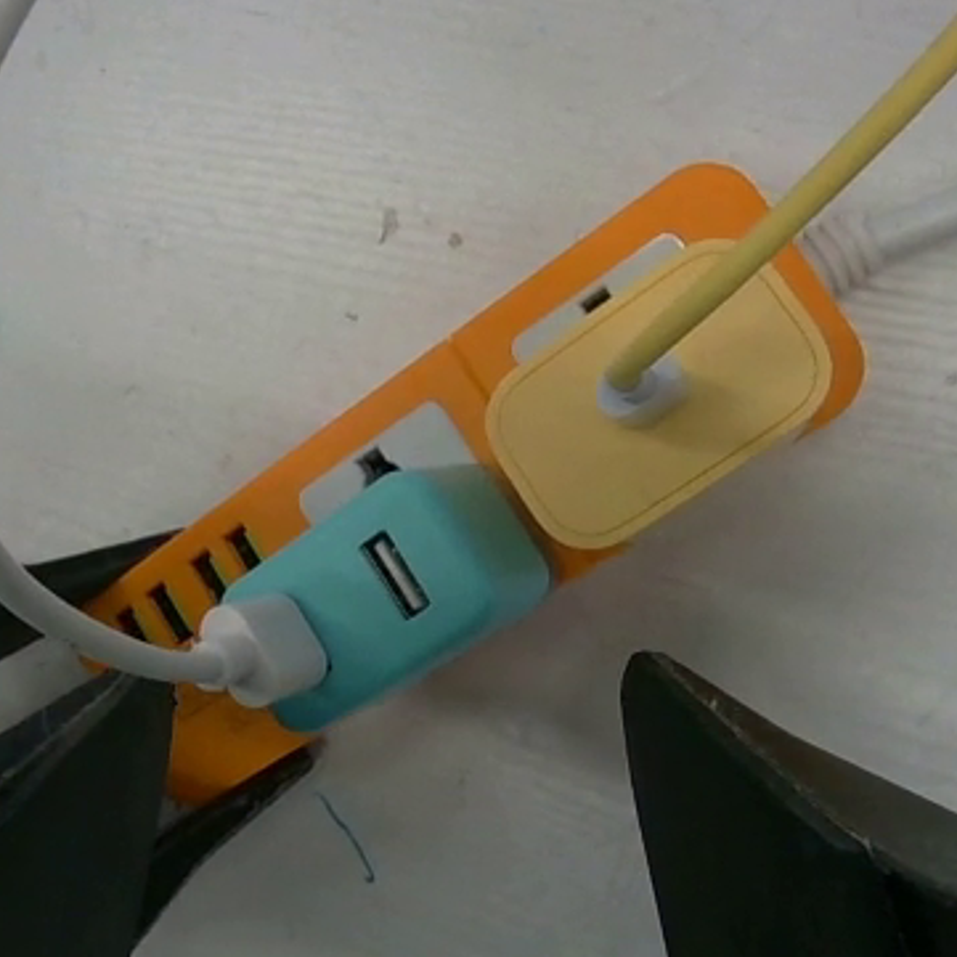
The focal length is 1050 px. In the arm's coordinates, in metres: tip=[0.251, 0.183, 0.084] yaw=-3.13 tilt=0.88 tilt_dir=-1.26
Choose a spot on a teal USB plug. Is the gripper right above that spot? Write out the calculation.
Teal USB plug: at (391, 595)
Going straight down, the gripper lands at: (396, 677)
Offset right in the image ~ 0.000 m
Offset up in the image ~ 0.012 m
Image right, in the arm's axes = (cos(yaw), sin(yaw)) = (cos(-3.13), sin(-3.13)) = (-1.000, -0.012)
Image up, in the arm's axes = (-sin(yaw), cos(yaw)) = (0.012, -1.000)
Move = offset right * image right + offset up * image up = 0.000 * (-1.000, -0.012) + 0.012 * (0.012, -1.000) = (0.000, -0.012) m
Target = tip + move = (0.251, 0.183) + (0.000, -0.012) = (0.251, 0.171) m
Distance to move = sqrt(0.000**2 + (-0.012)**2) = 0.012 m
Lined up (within 0.02 m)? 0.012 < 0.02, so yes
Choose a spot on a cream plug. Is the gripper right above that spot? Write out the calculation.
Cream plug: at (666, 398)
Going straight down, the gripper lands at: (396, 677)
Offset right in the image ~ 0.037 m
Offset up in the image ~ 0.038 m
Image right, in the arm's axes = (cos(yaw), sin(yaw)) = (cos(-3.13), sin(-3.13)) = (-1.000, -0.012)
Image up, in the arm's axes = (-sin(yaw), cos(yaw)) = (0.012, -1.000)
Move = offset right * image right + offset up * image up = 0.037 * (-1.000, -0.012) + 0.038 * (0.012, -1.000) = (-0.037, -0.038) m
Target = tip + move = (0.251, 0.183) + (-0.037, -0.038) = (0.214, 0.145) m
Distance to move = sqrt((-0.037)**2 + (-0.038)**2) = 0.053 m
Lined up (within 0.02 m)? 0.053 >= 0.02, so no
